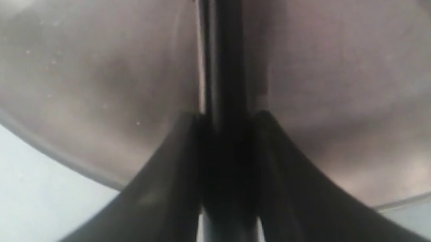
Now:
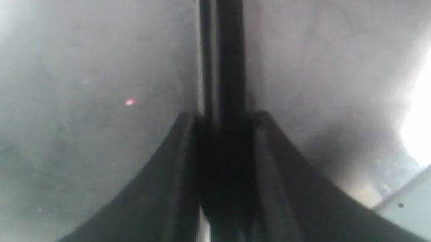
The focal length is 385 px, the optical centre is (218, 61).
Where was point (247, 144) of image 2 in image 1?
on the gripper
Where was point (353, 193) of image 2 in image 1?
out of view
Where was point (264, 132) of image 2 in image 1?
on the gripper
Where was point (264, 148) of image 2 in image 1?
on the gripper
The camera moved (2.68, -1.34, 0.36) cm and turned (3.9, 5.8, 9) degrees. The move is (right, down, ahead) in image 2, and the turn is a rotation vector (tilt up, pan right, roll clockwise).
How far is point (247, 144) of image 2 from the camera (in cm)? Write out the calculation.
In image 1: it moves with the camera, so can't triangulate
Depth ≈ 10.7 cm
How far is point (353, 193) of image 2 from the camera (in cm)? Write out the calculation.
In image 1: out of view, so can't triangulate
Depth ≈ 12.9 cm
